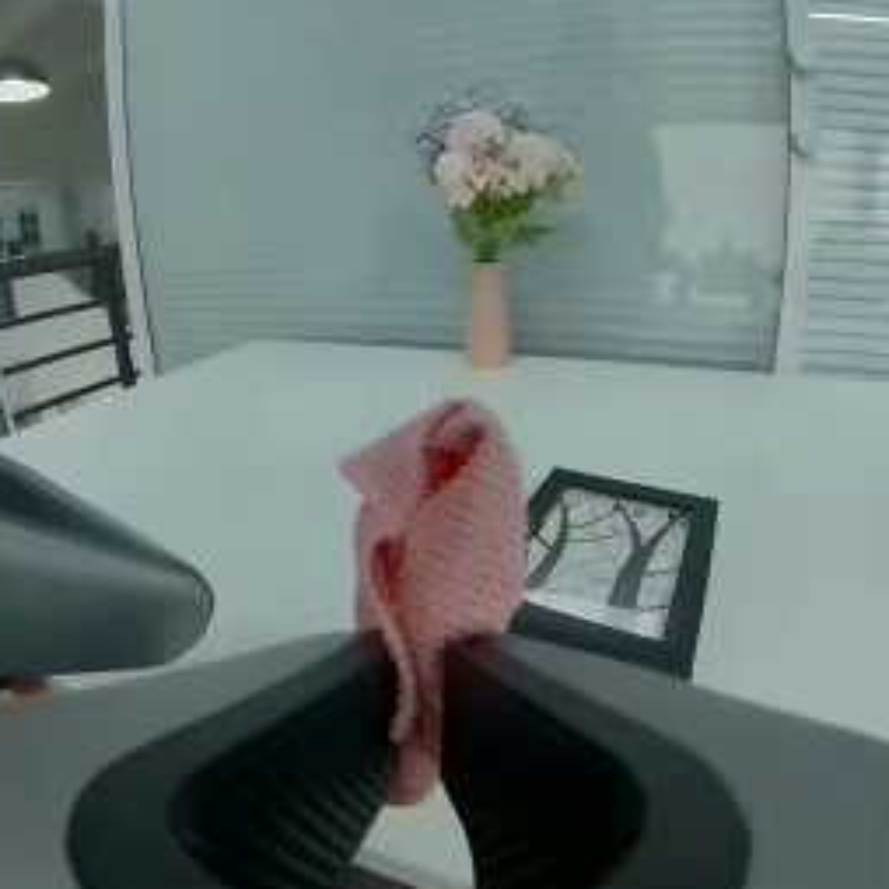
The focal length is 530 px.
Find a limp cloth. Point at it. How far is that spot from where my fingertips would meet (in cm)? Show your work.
Where the fingertips would meet: pixel (389, 618), depth ≈ 10.7 cm
Limp cloth: pixel (442, 505), depth ≈ 10.7 cm
Ahead = object depth - fingertip depth = 10.7 - 10.7 = 0.0 cm
Right of the fingertips ≈ 1.1 cm
Down from the fingertips ≈ -2.5 cm
Total distance = sqrt(ahead^2 + right^2 + down^2) = sqrt(0.0^2 + 1.1^2 + (-2.5)^2) = 2.7 cm
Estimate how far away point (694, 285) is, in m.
0.60
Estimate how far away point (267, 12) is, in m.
0.72
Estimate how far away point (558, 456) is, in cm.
40.8
